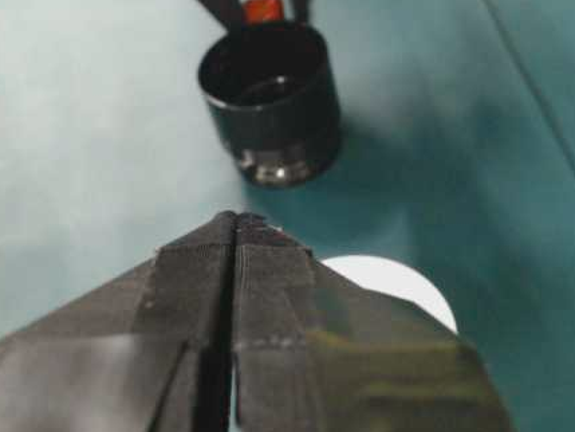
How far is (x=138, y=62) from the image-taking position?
57.5 cm

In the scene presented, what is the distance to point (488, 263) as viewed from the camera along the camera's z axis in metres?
0.411

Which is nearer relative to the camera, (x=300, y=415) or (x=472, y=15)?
(x=300, y=415)

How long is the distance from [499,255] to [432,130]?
0.095 meters

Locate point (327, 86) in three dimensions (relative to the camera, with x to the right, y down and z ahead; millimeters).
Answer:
(21, -68, 443)

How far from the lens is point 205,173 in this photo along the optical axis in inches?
19.48

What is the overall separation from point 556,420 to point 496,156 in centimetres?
15.5

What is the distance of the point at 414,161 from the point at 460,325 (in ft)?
0.353

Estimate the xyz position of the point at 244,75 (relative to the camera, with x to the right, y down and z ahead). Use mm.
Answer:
(-25, -82, 492)

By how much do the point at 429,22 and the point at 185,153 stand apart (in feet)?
0.575

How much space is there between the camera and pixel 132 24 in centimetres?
60.5

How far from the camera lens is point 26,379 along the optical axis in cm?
6.3

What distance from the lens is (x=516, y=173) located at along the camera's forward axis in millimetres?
443

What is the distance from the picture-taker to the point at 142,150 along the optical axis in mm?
519

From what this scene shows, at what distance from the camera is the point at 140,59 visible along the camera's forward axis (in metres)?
0.577

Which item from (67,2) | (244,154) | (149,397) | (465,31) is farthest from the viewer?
(67,2)

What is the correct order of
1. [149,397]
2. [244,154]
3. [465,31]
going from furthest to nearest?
[465,31] → [244,154] → [149,397]

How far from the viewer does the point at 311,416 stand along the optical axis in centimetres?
6.2

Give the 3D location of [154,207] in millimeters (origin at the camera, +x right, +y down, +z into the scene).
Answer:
(-77, -5, 487)

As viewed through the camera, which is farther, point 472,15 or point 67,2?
point 67,2

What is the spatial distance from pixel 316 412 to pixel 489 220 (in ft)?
1.246

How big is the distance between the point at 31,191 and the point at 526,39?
12.39 inches

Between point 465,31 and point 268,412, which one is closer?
point 268,412
